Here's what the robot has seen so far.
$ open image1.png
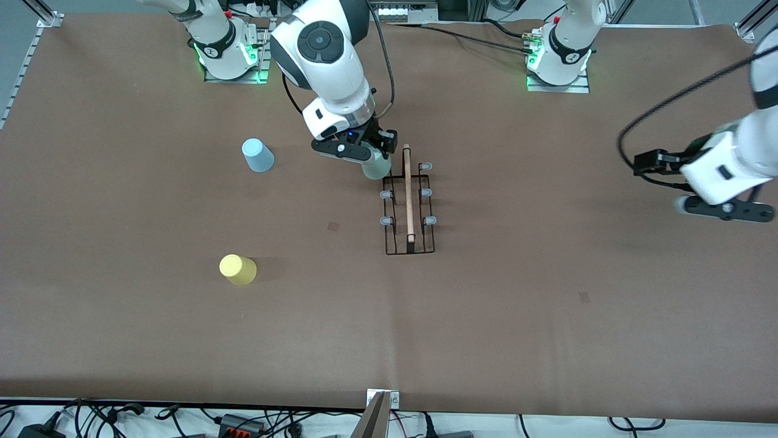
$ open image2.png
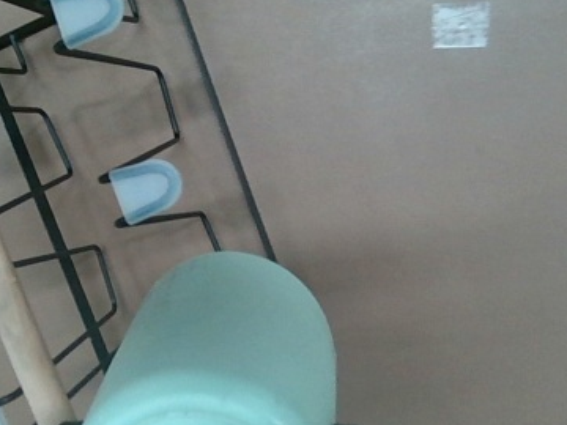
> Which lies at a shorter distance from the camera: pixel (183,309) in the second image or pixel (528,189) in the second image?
pixel (183,309) in the second image
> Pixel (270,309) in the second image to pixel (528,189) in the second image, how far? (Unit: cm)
about 23.2 cm
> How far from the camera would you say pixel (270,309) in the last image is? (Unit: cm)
about 17.5 cm
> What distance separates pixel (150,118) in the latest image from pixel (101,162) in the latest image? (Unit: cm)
about 4.3 cm
